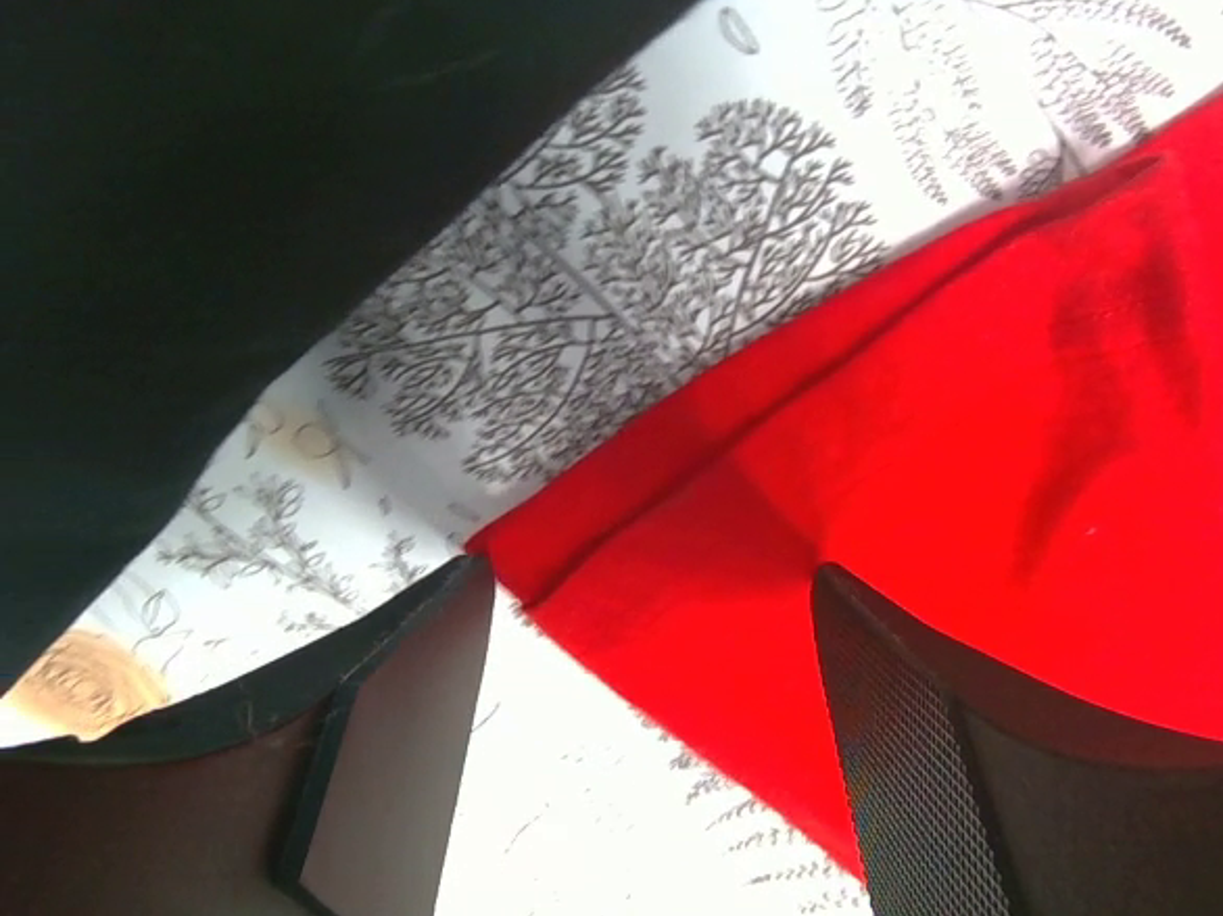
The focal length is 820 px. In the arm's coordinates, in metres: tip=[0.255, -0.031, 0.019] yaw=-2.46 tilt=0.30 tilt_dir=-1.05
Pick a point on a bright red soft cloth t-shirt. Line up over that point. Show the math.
Bright red soft cloth t-shirt: at (1044, 435)
Where the gripper would land: (643, 565)
Offset right in the image ≈ 0.068 m
Offset up in the image ≈ 0.028 m
Image right, in the arm's axes = (cos(yaw), sin(yaw)) = (cos(-2.46), sin(-2.46)) = (-0.777, -0.630)
Image up, in the arm's axes = (-sin(yaw), cos(yaw)) = (0.630, -0.777)
Move = offset right × image right + offset up × image up = 0.068 × (-0.777, -0.630) + 0.028 × (0.630, -0.777) = (-0.035, -0.065) m
New position = tip + move = (0.255, -0.031) + (-0.035, -0.065) = (0.220, -0.096) m
Length of the move = √((-0.035)² + (-0.065)²) = 0.074 m
Lined up already (within 0.02 m)? 0.074 ≥ 0.02, so no
